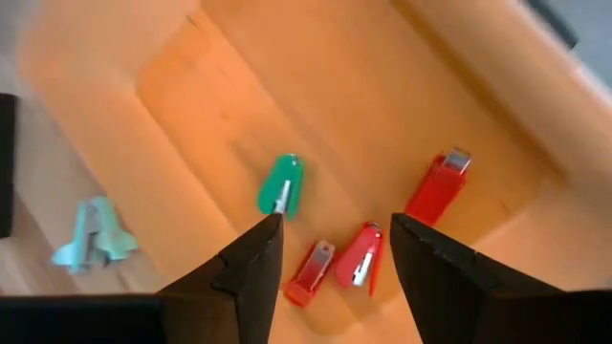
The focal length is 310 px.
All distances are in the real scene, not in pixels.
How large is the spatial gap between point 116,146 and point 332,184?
0.17 meters

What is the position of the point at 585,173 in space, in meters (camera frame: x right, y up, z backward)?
(0.131, 0.000, -0.146)

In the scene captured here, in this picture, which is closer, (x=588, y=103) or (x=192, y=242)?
(x=588, y=103)

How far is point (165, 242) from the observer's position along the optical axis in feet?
0.75

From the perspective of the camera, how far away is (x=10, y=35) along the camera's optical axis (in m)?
0.26

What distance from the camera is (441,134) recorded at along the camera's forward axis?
0.18 metres

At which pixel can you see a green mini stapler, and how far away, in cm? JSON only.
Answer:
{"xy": [279, 184], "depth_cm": 18.7}

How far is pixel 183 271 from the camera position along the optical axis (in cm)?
22.5

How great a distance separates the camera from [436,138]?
178 mm

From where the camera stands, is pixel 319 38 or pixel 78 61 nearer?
pixel 319 38

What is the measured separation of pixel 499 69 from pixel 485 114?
26 millimetres

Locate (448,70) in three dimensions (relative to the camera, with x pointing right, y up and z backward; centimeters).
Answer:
(7.7, 5.8, -17.4)

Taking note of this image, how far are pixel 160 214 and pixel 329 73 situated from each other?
0.16 m

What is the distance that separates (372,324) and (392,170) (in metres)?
0.10

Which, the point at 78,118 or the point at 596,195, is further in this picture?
the point at 78,118

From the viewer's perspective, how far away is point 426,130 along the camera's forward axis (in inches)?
7.06

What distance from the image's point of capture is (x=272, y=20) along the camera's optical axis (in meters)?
0.20

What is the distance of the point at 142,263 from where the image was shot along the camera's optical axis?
0.23 metres
